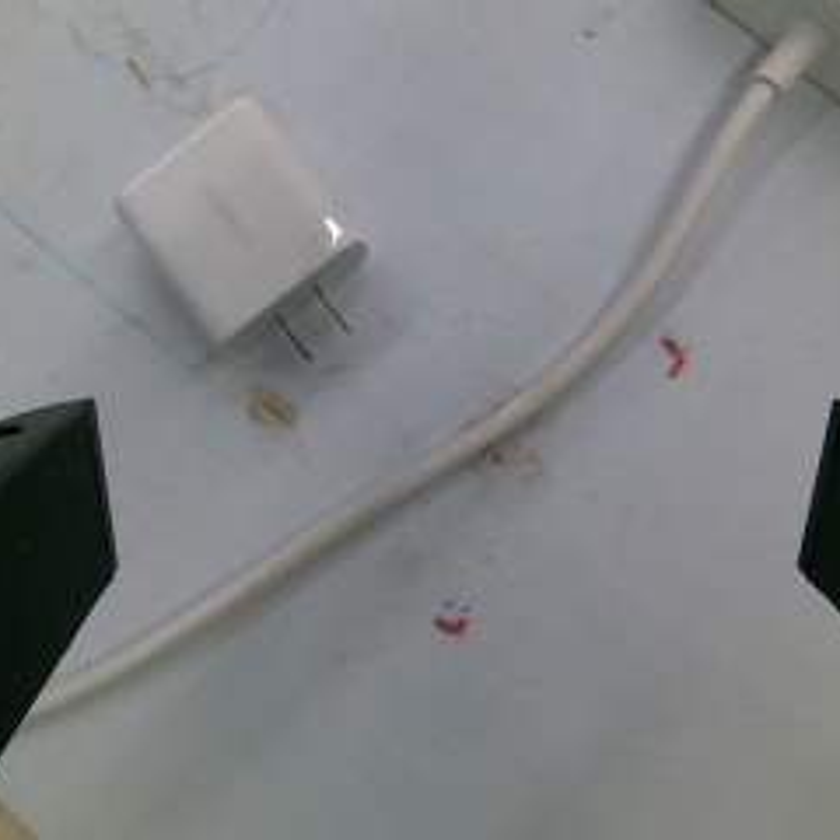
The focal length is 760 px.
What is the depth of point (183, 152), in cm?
19.2
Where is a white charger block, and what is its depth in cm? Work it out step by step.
Position in the image: (236, 218)
Opposite edges: (180, 152), (300, 307)
Apparent span = sqrt((300 - 180)^2 + (307 - 152)^2) = 196 px
Physical span: about 4.9 cm
Depth = focal length * physical span / apparent span = 760 * 4.9 / 196 = 19.0 cm
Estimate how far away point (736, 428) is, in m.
0.21
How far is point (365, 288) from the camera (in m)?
0.22
